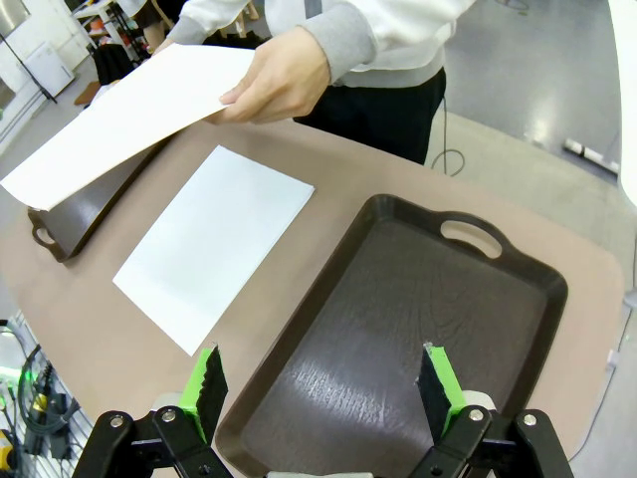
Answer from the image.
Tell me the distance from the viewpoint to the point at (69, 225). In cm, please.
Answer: 60.5 cm
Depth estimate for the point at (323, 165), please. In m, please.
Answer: 0.543 m
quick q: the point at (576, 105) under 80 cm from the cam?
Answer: No
